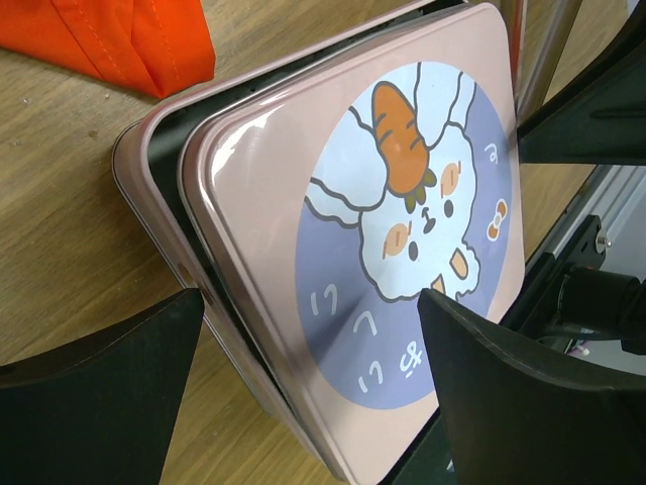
The side of the gripper that the orange cloth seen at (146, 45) is on is the left.
Counting only the direction the gripper points, the orange cloth is ahead of the jaw tips by 8.2 cm.
Distance from the fingertips to the lid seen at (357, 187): 4.6 cm.
